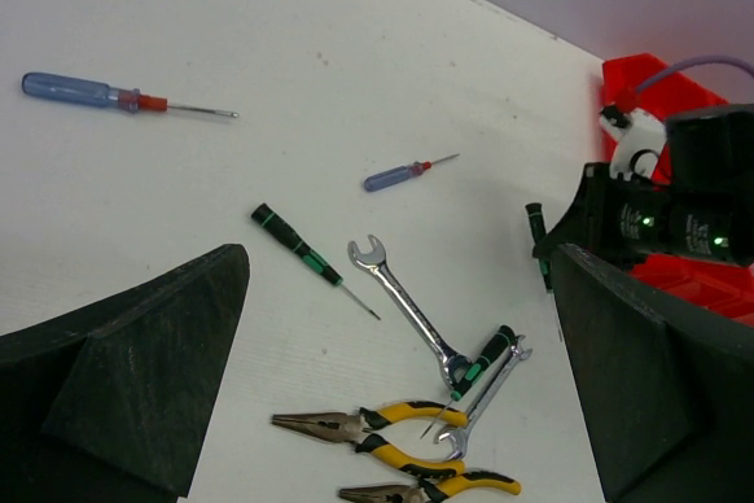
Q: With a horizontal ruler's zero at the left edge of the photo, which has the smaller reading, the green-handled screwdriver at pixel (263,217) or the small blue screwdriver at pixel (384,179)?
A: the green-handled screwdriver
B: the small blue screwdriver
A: A
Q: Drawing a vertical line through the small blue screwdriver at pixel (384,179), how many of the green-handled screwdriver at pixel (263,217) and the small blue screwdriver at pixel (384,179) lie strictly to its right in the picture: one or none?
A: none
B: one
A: A
